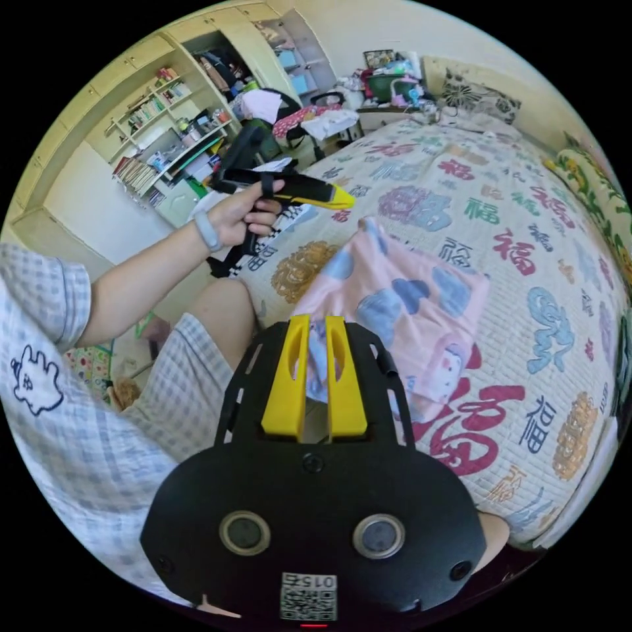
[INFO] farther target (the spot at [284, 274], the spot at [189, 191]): the spot at [189, 191]
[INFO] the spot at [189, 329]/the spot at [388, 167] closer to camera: the spot at [189, 329]
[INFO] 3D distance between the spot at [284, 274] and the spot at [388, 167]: 0.55 meters
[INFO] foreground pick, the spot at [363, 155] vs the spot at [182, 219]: the spot at [363, 155]
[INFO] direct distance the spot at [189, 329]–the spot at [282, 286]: 0.23 meters
